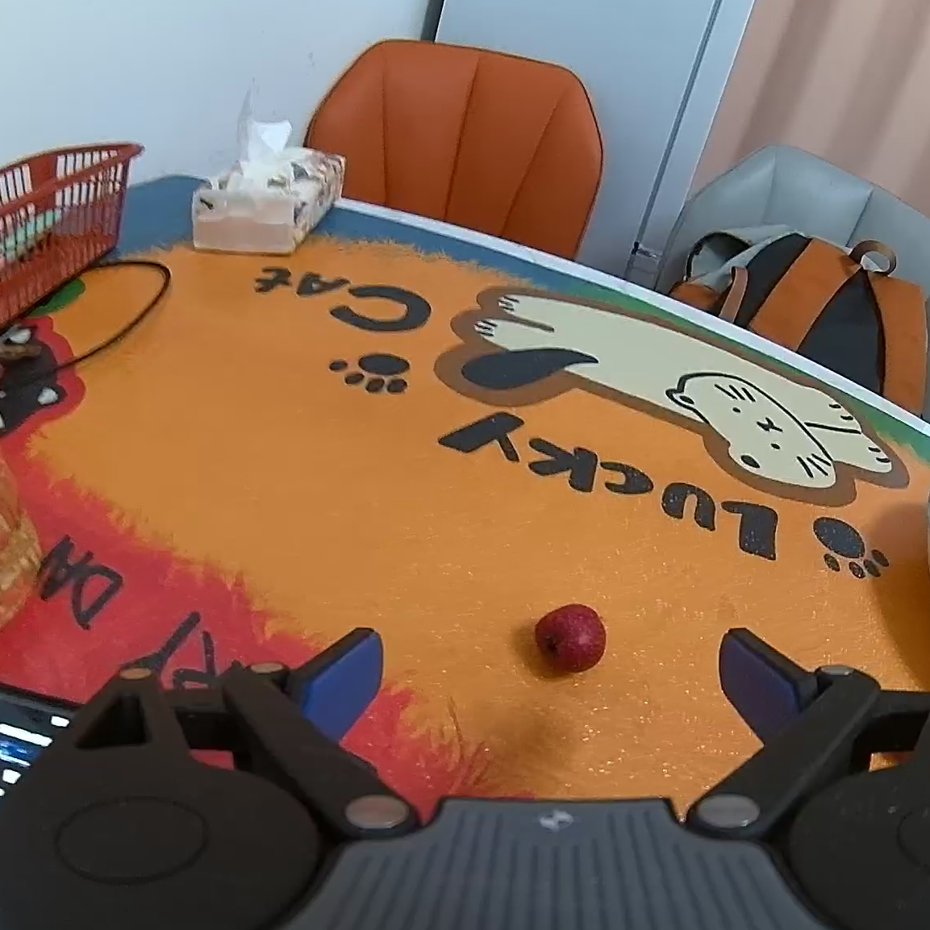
Which direction, right or left, would you tug the tissue box at [260, 208] to get it nearer the middle of the image?
Answer:
right
Turning the camera which way, right or left, would succeed in moving the tissue box at [260, 208] toward the centre of the frame?
Answer:
left
